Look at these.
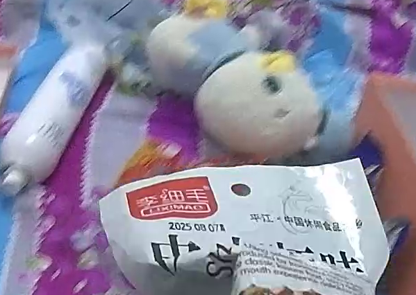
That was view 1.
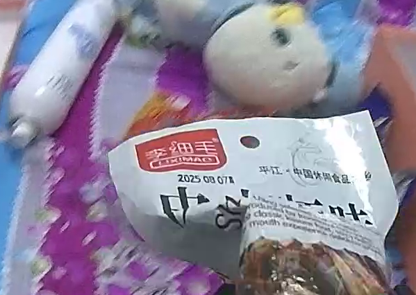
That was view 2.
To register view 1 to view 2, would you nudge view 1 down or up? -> up
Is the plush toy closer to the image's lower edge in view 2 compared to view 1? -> no
